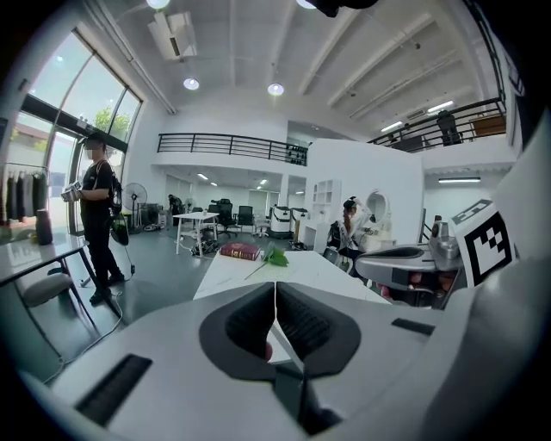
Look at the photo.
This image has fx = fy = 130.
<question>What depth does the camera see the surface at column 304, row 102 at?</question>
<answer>4.838 meters.</answer>
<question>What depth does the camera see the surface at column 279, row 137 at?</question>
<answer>4.886 meters.</answer>
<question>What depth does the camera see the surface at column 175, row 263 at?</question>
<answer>1.858 meters.</answer>
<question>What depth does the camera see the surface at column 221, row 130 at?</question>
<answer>4.279 meters.</answer>
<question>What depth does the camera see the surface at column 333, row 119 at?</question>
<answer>5.211 meters.</answer>
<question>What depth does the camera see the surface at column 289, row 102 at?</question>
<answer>4.717 meters.</answer>
